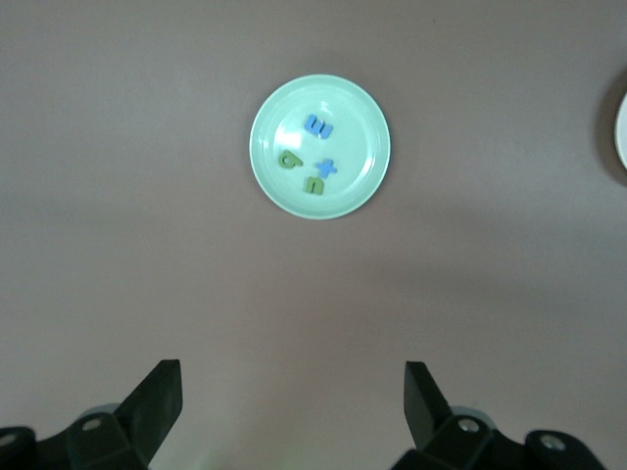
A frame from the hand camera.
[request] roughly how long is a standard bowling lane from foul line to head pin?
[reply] It's about 18.3 m, or 60 feet.
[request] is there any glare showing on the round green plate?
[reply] yes, a bright patch
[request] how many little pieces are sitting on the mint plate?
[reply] four
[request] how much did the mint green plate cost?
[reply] can't tell from the photo
[request] will need to grip the green plate @ (381, 147), how wide is it
[reply] It's about 200 mm across.
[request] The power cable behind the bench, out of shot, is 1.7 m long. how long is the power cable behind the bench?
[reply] 1.7 m
